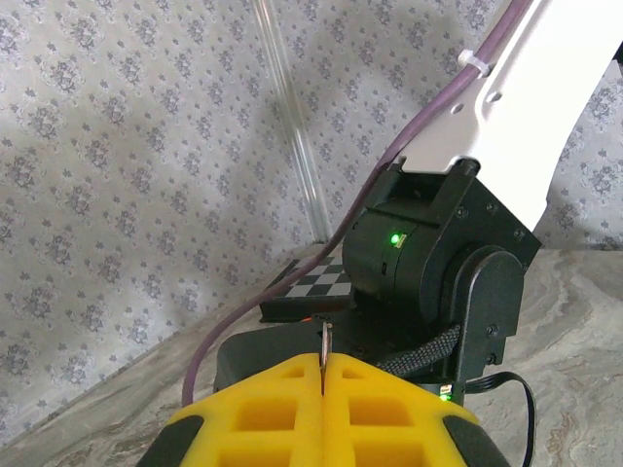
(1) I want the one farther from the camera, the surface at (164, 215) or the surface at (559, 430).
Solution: The surface at (164, 215)
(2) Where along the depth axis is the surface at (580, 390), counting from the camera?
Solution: ~38.4 centimeters
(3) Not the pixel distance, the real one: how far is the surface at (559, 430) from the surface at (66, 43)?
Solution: ~85.9 centimeters
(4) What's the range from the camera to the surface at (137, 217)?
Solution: ~71.3 centimeters
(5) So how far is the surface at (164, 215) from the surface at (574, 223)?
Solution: ~78.5 centimeters
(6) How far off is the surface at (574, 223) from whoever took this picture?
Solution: ~70.8 centimeters
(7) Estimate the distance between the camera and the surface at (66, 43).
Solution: ~62.8 centimeters
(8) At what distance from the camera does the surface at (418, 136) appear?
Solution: ~20.6 centimeters
